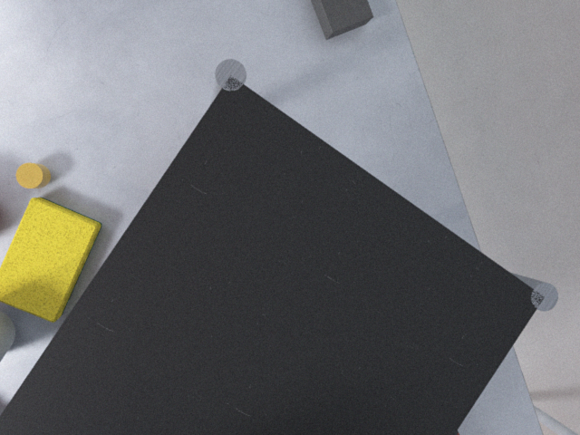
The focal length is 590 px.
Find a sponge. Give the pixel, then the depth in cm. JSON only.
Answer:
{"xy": [44, 259], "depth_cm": 55.5}

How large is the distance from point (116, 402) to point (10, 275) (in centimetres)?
30.9

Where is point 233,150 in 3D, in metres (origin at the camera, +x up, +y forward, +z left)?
(0.035, 0.303, 0.030)

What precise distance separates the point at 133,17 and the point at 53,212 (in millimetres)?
210

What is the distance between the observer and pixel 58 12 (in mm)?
571

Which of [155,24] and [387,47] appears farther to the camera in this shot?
[387,47]

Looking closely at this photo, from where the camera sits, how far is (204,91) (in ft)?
1.962

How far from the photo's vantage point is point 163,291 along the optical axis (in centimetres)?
30.2

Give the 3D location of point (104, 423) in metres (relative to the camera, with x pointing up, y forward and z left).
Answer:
(-0.107, 0.301, 0.096)

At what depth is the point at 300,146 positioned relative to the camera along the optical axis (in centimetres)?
30.9

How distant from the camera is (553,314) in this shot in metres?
1.654

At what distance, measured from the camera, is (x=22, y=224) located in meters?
0.550

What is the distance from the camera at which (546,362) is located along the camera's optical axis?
1659mm

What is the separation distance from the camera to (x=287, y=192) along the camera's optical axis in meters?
0.309

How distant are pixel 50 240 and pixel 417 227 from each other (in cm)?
38.0

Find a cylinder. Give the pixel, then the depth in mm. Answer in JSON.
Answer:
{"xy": [33, 176], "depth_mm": 548}

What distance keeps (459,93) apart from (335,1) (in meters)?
1.078
